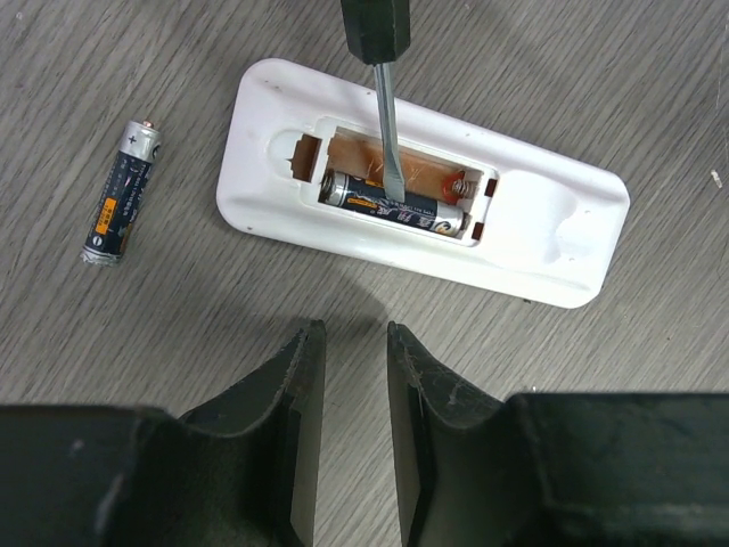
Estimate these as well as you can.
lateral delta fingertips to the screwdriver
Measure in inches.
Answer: Right: 0.2 inches
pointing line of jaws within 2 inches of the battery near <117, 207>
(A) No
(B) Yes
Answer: A
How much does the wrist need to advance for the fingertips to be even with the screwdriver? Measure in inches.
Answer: 0.3 inches
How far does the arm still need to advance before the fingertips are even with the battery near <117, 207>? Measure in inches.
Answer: 0.5 inches
